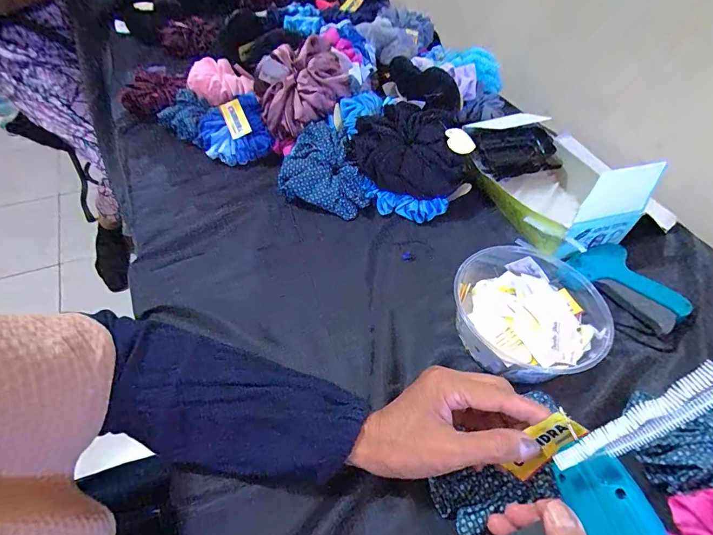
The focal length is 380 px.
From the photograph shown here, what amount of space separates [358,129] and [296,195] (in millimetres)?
133

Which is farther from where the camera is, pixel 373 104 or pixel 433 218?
pixel 373 104

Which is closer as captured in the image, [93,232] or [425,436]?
[425,436]

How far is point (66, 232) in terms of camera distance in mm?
1405

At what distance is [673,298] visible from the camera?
0.421m

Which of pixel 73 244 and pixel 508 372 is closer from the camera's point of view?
pixel 508 372

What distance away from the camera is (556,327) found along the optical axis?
1.173 ft

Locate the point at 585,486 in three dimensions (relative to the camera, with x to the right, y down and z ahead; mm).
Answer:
(136, 131, 228)

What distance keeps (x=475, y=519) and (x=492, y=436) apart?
7.0 cm

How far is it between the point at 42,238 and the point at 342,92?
1520 mm

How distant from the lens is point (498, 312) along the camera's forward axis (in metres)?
0.381

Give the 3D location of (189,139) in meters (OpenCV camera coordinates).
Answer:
(-0.256, -0.196, 0.582)

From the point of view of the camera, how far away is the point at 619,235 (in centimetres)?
48.1

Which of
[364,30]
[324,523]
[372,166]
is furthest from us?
[364,30]

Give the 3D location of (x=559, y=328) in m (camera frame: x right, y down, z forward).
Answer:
(0.190, 0.057, 0.358)

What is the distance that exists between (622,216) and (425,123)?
0.262m

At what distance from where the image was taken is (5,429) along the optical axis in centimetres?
21.6

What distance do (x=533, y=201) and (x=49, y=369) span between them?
0.552 meters

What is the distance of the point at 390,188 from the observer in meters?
0.507

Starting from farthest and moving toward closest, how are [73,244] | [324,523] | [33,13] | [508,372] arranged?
[73,244] → [33,13] → [508,372] → [324,523]

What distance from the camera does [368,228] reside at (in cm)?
49.5

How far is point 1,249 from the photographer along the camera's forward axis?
1.484 metres

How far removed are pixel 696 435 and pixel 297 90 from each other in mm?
567
